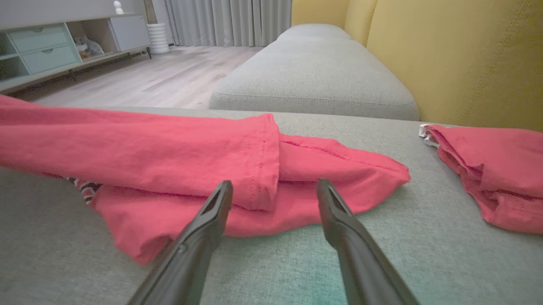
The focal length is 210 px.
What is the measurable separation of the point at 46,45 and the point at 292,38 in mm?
1919

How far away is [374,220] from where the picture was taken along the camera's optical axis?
0.156m

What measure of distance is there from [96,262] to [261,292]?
0.358 feet

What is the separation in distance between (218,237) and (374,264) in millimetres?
58

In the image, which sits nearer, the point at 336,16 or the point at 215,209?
the point at 215,209

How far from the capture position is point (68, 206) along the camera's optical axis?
166 mm

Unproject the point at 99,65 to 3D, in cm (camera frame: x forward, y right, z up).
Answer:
(238.6, -204.6, 122.5)

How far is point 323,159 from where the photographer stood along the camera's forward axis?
17.8 centimetres

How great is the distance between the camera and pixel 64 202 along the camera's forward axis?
0.169 meters

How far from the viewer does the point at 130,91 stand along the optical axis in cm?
159.2

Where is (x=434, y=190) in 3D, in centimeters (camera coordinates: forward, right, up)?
(18.3, 14.4, -1.9)

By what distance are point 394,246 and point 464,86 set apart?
46.3cm

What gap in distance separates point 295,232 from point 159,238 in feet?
0.283

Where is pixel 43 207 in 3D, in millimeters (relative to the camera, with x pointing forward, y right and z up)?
(166, -192, -32)

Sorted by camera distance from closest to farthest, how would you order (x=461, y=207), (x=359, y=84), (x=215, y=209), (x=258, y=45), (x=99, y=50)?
(x=215, y=209), (x=461, y=207), (x=359, y=84), (x=99, y=50), (x=258, y=45)

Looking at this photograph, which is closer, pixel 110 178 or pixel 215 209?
pixel 215 209

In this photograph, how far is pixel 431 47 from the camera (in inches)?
20.43

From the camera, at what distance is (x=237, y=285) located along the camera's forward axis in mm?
121

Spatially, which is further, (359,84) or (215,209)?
(359,84)

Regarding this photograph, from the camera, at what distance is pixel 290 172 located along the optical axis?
0.168 m

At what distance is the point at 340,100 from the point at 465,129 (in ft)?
1.002

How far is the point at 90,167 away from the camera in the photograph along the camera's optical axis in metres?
0.137

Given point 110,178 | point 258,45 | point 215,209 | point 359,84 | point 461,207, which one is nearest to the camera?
point 215,209
